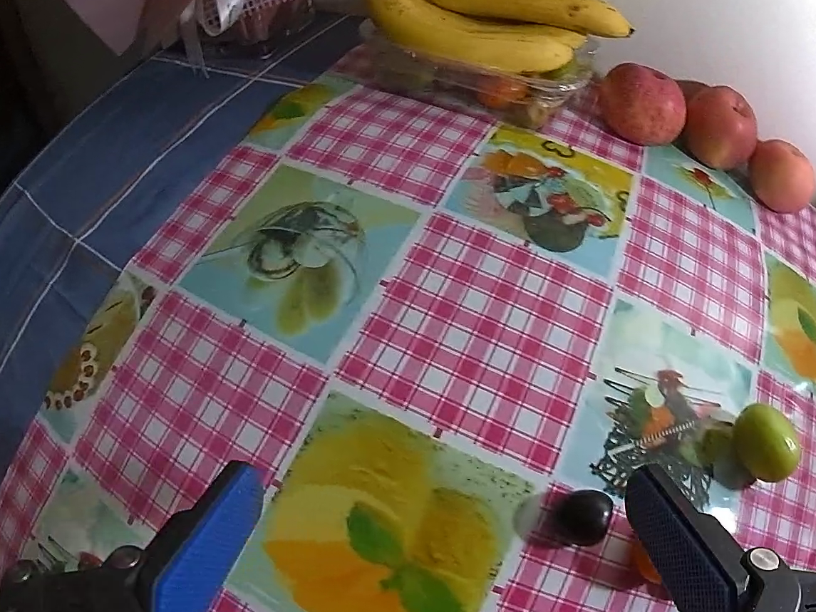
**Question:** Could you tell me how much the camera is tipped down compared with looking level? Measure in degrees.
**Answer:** around 61°

